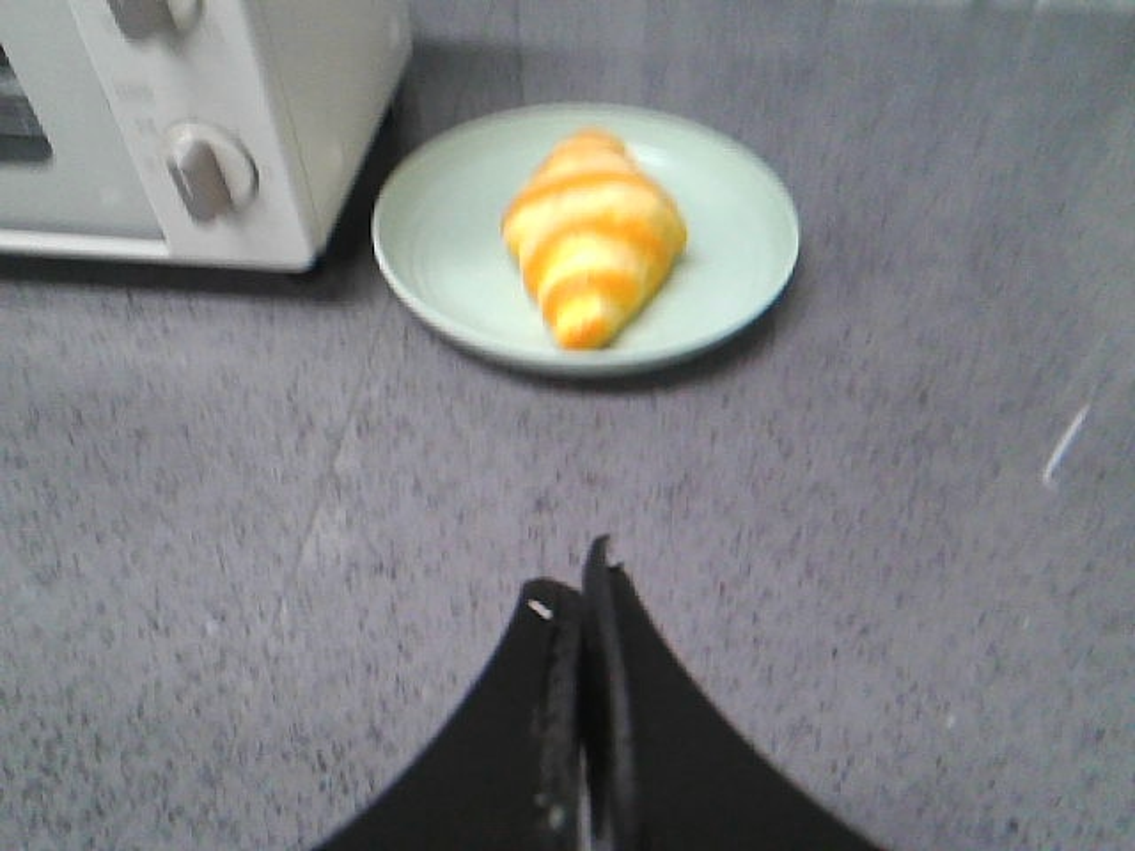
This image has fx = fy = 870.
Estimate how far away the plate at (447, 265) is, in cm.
39.2
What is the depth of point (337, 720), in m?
0.274
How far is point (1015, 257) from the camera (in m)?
0.430
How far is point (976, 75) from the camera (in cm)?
55.8
